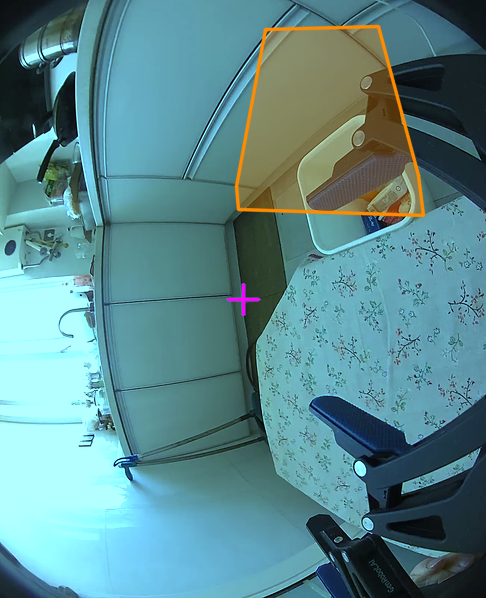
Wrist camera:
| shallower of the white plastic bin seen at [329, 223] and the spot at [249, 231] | the white plastic bin seen at [329, 223] |
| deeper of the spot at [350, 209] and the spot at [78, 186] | the spot at [78, 186] |
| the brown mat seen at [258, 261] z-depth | 1.109 metres |
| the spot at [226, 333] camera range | 1.176 metres |
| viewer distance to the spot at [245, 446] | 1.009 metres |
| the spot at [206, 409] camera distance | 1.064 metres |
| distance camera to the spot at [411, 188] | 0.229 metres |
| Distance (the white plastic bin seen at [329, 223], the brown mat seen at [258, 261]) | 0.685 metres |
